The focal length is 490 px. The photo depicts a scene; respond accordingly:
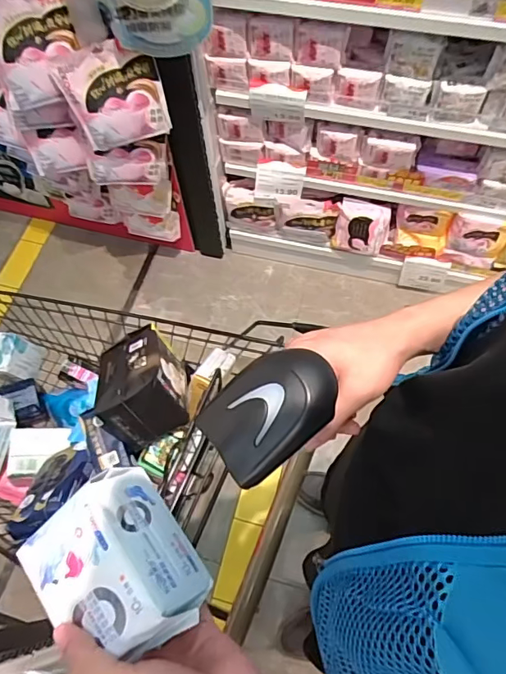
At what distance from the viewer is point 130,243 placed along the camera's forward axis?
2.06 meters

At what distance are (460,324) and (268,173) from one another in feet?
4.20

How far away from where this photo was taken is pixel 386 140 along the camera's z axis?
1308mm

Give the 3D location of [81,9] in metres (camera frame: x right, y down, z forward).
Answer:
(-0.393, -0.751, 1.091)

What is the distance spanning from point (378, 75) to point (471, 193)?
0.47 m

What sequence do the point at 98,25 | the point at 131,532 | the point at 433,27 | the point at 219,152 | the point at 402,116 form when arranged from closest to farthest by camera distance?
1. the point at 131,532
2. the point at 433,27
3. the point at 98,25
4. the point at 402,116
5. the point at 219,152

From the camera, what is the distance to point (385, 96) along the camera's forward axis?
3.936 feet

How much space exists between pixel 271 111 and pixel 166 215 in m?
0.55

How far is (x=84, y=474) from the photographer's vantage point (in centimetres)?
80.8

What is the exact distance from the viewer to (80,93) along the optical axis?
115.0cm

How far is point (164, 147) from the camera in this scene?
139.9 centimetres

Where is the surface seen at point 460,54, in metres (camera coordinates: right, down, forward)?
(0.528, -0.719, 1.196)

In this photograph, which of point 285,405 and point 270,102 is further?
point 270,102

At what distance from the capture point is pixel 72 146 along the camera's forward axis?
4.359ft

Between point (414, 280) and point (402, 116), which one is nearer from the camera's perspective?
point (402, 116)

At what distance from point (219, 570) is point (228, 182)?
1.23 m

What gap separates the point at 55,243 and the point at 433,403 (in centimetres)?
210.8

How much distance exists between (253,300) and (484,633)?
1639 mm

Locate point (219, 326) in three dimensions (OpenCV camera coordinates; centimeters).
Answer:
(-12.5, -3.9, 181.8)

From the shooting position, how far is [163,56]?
3.694ft

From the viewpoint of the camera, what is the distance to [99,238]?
210.2cm

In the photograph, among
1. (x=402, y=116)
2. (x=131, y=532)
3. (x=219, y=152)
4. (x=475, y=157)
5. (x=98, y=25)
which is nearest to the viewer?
(x=131, y=532)

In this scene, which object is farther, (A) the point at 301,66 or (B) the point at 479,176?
(B) the point at 479,176
